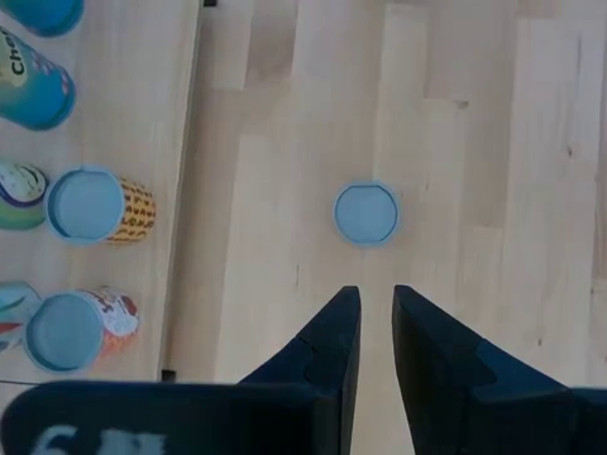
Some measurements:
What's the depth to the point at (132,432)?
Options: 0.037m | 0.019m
0.037m
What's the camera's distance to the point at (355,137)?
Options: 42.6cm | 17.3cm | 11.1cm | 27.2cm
42.6cm
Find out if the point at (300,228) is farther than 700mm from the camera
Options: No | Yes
No
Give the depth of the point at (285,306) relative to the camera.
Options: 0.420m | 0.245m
0.420m
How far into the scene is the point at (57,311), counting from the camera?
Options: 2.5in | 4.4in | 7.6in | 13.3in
13.3in
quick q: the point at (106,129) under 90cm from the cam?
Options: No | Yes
Yes
